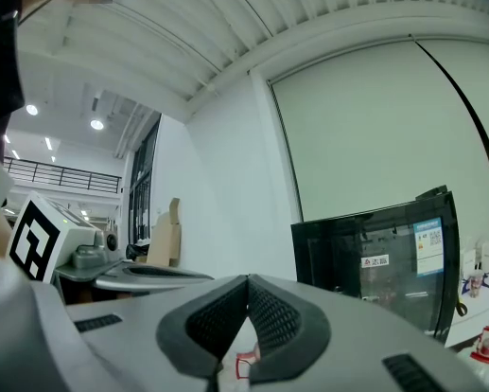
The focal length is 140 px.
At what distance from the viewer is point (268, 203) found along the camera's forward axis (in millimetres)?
984

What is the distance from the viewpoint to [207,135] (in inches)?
61.09

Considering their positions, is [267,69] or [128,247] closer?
[267,69]

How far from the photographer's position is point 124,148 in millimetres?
4945

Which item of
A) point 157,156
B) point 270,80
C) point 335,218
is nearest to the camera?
point 335,218

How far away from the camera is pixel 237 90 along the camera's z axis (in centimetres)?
138.8

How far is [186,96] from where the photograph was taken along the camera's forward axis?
5.550 ft

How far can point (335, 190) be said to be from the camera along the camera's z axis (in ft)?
2.929

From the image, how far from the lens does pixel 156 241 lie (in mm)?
1746

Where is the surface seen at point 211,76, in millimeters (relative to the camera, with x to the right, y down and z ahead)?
(-428, -1533, 1514)

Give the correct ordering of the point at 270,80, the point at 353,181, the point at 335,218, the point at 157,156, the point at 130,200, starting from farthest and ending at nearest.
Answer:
the point at 130,200, the point at 157,156, the point at 270,80, the point at 353,181, the point at 335,218

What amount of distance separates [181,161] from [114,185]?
5.552 meters

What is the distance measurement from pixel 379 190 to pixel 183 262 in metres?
1.954

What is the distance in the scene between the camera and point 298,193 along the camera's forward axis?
103.8 cm

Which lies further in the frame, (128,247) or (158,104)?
(128,247)

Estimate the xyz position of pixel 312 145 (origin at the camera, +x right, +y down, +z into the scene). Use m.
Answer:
(0.532, -0.402, 1.030)

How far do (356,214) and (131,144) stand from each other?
6833mm

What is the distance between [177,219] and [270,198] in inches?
48.60

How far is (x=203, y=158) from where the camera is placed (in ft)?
5.028

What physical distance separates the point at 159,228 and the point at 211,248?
1043 millimetres

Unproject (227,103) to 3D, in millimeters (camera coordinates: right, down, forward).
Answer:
(-193, -1032, 1446)

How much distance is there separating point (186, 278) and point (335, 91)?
1.543 m

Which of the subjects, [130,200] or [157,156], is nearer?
[157,156]
